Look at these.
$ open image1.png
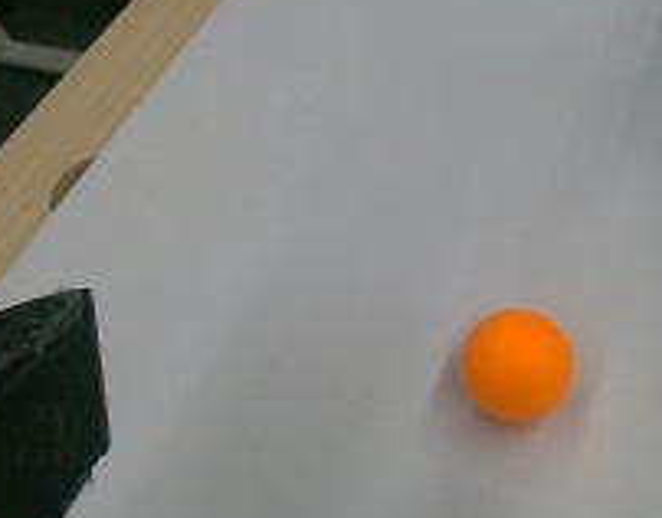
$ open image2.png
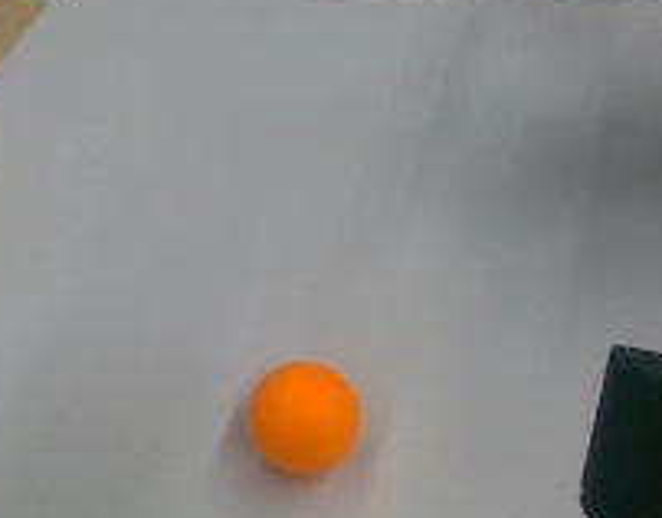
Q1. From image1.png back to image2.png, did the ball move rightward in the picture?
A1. no

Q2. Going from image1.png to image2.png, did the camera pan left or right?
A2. right

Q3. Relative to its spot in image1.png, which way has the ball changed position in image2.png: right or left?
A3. left

